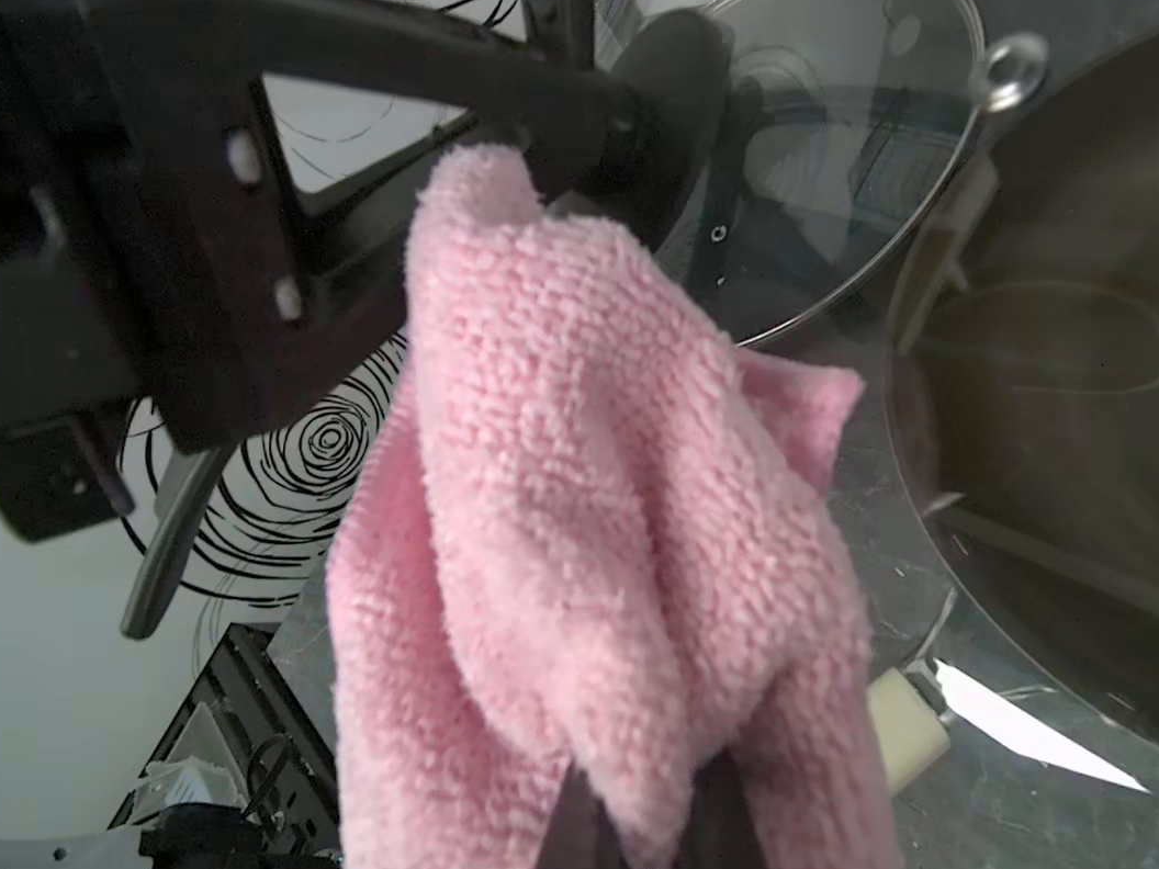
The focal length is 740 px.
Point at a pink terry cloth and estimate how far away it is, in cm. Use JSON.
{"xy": [593, 594], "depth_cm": 8.0}
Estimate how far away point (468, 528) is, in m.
0.09
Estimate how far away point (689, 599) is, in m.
0.09
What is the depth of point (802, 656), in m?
0.08
